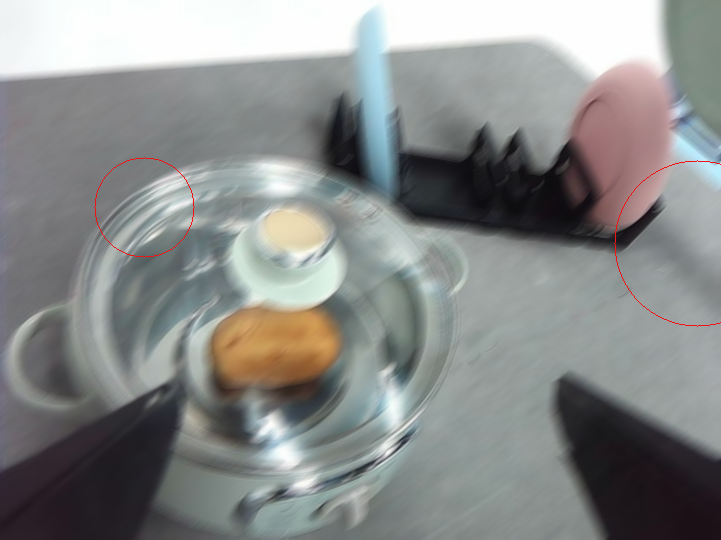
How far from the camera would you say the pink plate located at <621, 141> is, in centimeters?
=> 57.4 cm
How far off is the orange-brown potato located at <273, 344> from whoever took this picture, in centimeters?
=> 35.9 cm
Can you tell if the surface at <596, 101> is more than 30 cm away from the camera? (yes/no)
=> yes
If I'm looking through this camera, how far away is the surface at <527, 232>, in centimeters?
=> 65.5 cm
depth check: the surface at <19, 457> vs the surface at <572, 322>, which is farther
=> the surface at <572, 322>
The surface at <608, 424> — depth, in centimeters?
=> 9.4 cm
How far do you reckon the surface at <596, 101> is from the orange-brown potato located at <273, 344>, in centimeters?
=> 50.6 cm
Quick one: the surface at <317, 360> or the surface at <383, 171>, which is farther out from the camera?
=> the surface at <383, 171>
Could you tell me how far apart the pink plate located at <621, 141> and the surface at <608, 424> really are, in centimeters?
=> 56.0 cm
